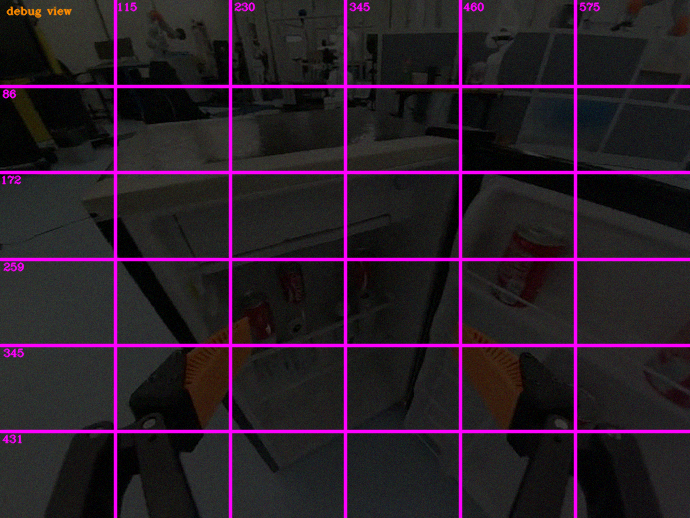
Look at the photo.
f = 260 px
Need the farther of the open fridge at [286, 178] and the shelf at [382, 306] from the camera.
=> That's the shelf.
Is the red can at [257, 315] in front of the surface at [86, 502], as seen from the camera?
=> No
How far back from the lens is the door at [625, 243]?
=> Somewhere near 10.6 inches.
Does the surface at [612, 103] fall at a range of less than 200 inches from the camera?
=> Yes
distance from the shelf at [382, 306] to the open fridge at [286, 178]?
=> Straight line: 17.6 inches.
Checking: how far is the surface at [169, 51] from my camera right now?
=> Roughly 196.6 inches from the viewpoint.
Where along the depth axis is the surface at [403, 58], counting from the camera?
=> Approximately 108.9 inches.
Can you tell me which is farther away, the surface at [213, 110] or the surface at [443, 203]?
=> The surface at [213, 110] sits farther back.
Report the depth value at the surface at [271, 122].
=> 18.8 inches from the camera.
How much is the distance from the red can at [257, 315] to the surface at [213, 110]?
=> That's roughly 277.6 inches.
